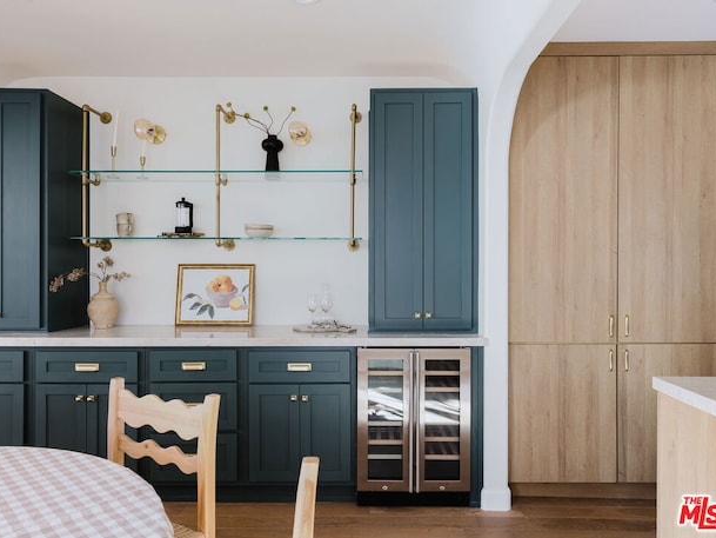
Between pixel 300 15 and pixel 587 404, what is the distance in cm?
263

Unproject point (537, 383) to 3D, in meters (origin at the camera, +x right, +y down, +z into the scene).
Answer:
(1.03, 0.66, 3.17)

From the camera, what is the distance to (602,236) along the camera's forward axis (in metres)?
3.14

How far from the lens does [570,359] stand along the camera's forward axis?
10.4 ft

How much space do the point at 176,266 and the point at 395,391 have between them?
5.57 ft

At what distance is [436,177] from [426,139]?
23cm

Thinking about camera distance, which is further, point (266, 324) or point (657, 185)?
point (266, 324)

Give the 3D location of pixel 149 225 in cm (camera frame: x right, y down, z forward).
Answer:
(-139, -29, 370)

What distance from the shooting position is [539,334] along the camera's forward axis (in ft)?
10.4

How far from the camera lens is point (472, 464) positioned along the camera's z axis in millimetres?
3097

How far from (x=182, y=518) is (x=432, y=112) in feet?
8.59

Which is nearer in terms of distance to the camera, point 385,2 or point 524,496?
point 385,2

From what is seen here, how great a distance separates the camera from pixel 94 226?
3701 millimetres

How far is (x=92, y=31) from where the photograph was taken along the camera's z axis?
3.01 meters

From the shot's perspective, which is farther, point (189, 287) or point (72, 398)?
point (189, 287)

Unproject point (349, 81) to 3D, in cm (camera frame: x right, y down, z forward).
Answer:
(-5, -123, 365)

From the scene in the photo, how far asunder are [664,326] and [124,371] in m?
3.05

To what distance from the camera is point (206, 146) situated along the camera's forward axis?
3.69m

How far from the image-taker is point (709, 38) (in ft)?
10.1

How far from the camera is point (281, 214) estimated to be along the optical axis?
3.68 meters

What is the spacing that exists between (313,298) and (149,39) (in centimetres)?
174
